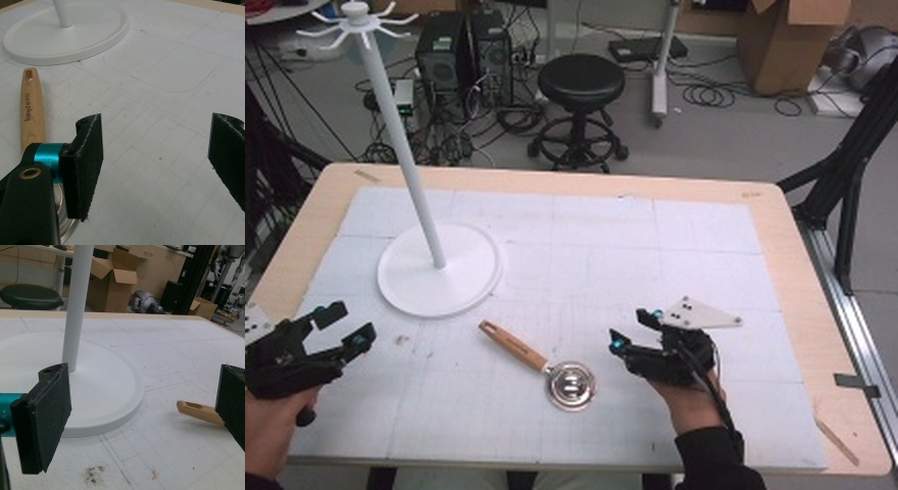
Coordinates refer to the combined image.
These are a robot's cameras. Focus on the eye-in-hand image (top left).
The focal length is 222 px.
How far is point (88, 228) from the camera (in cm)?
15.6
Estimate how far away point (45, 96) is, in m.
0.265
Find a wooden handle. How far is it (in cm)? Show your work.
Position in the image: (30, 109)
Edges: (21, 109), (43, 109)
Apparent span = 43 − 21 = 22 px
Actual span ≈ 2.1 cm
Distance = focal length × actual span / apparent span = 222 × 2.1 / 22 = 21.2 cm
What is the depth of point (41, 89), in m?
0.276
